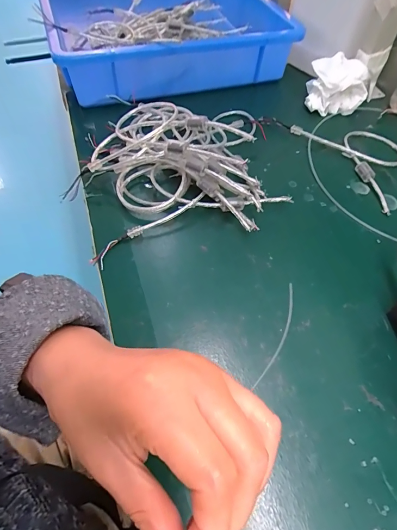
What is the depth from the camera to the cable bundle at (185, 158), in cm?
39.5
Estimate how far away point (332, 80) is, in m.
0.47
